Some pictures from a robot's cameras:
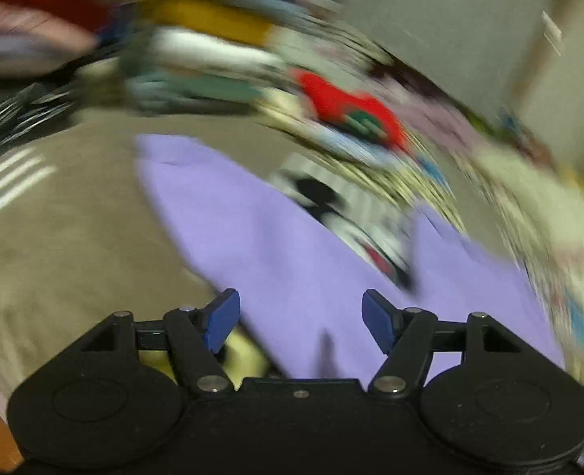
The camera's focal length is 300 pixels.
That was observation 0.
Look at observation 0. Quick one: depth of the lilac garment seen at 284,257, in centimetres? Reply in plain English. Looking through the camera, the lilac garment seen at 284,257 is about 23 cm away.
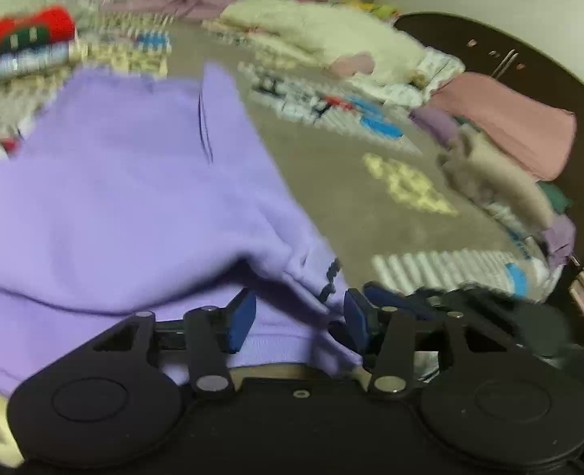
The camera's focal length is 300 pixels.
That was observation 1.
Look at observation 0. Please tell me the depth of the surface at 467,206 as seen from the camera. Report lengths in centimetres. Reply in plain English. The camera sees the surface at 467,206 at a depth of 65 cm.
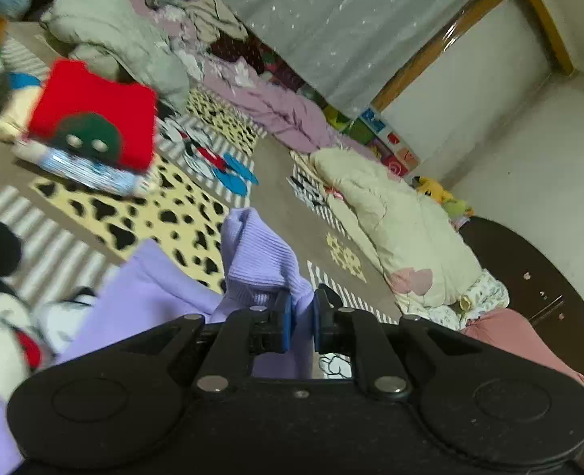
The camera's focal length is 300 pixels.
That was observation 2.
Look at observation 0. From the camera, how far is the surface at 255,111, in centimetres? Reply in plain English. From the lens, the surface at 255,111 is about 48 cm away.
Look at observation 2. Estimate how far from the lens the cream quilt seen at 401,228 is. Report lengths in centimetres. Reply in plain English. The camera sees the cream quilt seen at 401,228 at a depth of 97 cm.
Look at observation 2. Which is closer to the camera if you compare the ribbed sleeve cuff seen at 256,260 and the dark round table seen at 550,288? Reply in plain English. Comparing the ribbed sleeve cuff seen at 256,260 and the dark round table seen at 550,288, the smaller distance from the camera belongs to the ribbed sleeve cuff.
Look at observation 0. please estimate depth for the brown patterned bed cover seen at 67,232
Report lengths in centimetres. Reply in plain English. The brown patterned bed cover seen at 67,232 appears at a camera distance of 17 cm.
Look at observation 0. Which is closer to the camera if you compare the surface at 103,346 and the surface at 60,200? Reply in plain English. Weighing the surface at 103,346 against the surface at 60,200 for camera distance, the nearer is the surface at 103,346.
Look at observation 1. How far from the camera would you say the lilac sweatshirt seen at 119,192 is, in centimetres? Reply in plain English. The photo places the lilac sweatshirt seen at 119,192 at a depth of 19 cm.
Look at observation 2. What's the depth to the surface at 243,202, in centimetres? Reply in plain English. In camera coordinates, the surface at 243,202 has a depth of 63 cm.
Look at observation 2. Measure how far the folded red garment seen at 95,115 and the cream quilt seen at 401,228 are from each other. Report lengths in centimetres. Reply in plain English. Taking depth into account, the folded red garment seen at 95,115 and the cream quilt seen at 401,228 are 92 cm apart.
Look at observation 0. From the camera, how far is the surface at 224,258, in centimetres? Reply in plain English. The range from the camera to the surface at 224,258 is 21 cm.
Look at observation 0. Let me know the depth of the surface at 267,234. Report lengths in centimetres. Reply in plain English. The photo places the surface at 267,234 at a depth of 24 cm.
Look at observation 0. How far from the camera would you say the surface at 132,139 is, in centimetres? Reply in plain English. The distance between the lens and the surface at 132,139 is 28 cm.
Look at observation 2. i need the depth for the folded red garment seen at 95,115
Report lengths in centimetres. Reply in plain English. From where the picture was taken, the folded red garment seen at 95,115 is about 29 cm away.
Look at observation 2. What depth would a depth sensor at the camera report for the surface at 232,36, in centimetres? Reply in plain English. From the lens, the surface at 232,36 is about 115 cm away.
